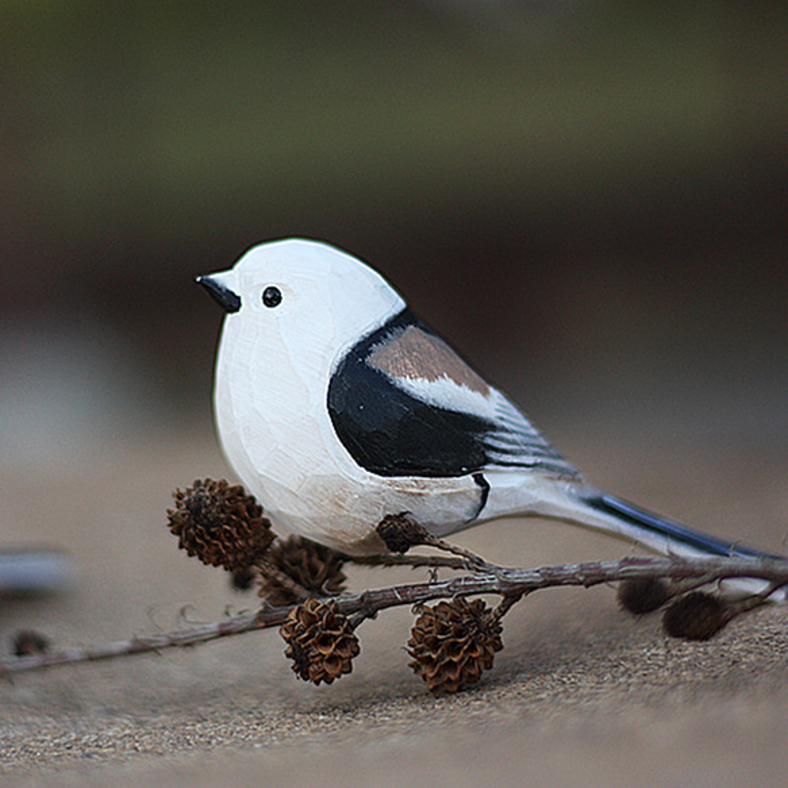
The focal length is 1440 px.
1. From the camera, how far is the dried alder cone at x=219, y=525? Measure in m.
About 0.243 m.
2. Camera-to-surface at x=368, y=310 range? Measure in m.
It's about 0.249 m away.
3. Depth reading at the surface at x=273, y=379? Measure in m.
I'd estimate 0.242 m.
4. Estimate the distance between the camera and the surface at x=292, y=398. Measure in m.
0.240 m or so.
5. Based on this photo, what's the distance between the surface at x=323, y=462 and the dried alder cone at x=219, y=525? Measure in m.
About 0.021 m.
6. depth from camera for the surface at x=323, y=462
Measure in m.
That's 0.238 m.
7. Estimate the real-world distance between the surface at x=368, y=310 and the surface at x=292, y=398. Measure in m.
It's about 0.022 m.
